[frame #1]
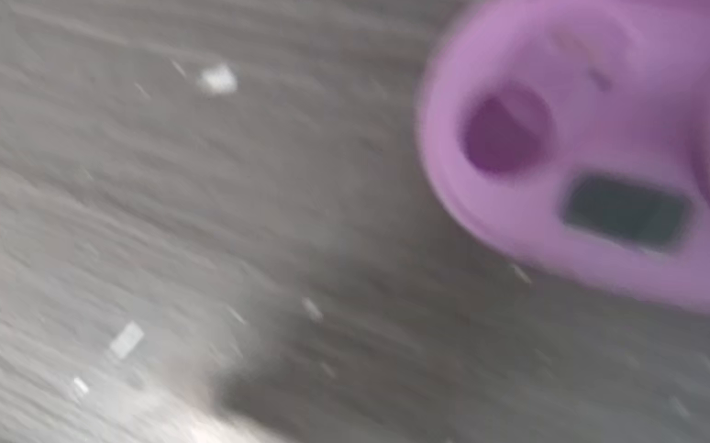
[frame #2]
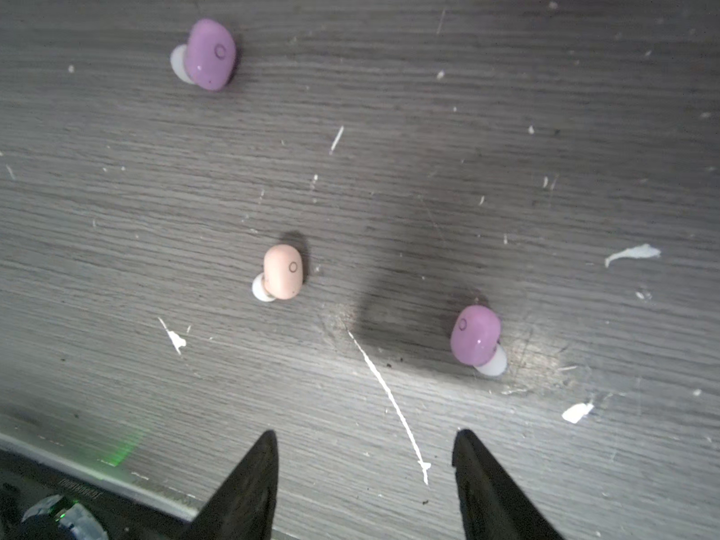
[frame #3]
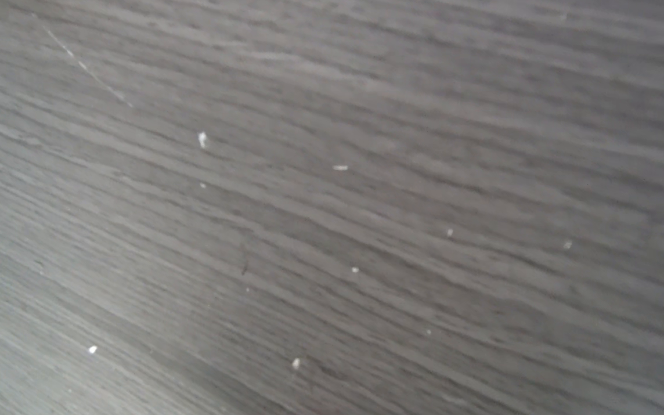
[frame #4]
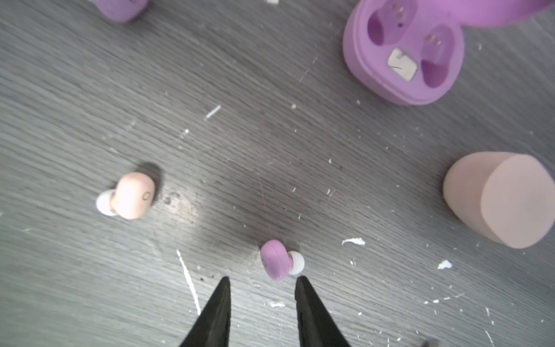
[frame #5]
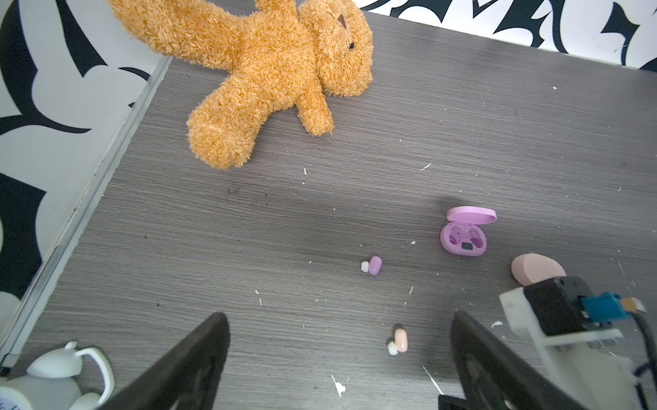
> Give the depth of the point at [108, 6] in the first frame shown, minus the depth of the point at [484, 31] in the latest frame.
-41.1 cm
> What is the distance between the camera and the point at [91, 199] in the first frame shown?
around 12.8 cm
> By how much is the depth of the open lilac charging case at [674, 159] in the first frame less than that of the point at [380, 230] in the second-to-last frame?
2.2 cm
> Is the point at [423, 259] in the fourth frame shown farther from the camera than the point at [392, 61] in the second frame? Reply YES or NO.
YES
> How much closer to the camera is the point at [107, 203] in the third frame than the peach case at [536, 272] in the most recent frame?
18.5 cm
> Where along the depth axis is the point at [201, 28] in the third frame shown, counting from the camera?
around 9.7 cm
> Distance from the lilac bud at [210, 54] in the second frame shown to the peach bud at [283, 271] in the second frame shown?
around 7.9 cm
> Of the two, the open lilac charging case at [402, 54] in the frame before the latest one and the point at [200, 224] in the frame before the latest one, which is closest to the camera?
the open lilac charging case at [402, 54] in the frame before the latest one
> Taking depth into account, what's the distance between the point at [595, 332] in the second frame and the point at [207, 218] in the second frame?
around 16.8 cm
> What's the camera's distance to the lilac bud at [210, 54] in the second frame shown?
around 11.3 cm
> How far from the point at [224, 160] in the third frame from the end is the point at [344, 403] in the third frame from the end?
around 6.4 cm
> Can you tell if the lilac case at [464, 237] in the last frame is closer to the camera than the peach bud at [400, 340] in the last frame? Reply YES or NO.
NO
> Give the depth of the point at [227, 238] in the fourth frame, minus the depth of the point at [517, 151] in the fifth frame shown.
-28.3 cm
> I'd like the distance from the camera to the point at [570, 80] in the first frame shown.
around 10.6 cm
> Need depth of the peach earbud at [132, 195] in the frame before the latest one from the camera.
around 9.0 cm
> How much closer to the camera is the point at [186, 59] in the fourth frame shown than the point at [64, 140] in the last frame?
21.5 cm
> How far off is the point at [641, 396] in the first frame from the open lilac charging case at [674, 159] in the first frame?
around 4.3 cm
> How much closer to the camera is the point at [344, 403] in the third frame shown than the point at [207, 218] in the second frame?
4.9 cm
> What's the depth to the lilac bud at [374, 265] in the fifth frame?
around 28.5 cm
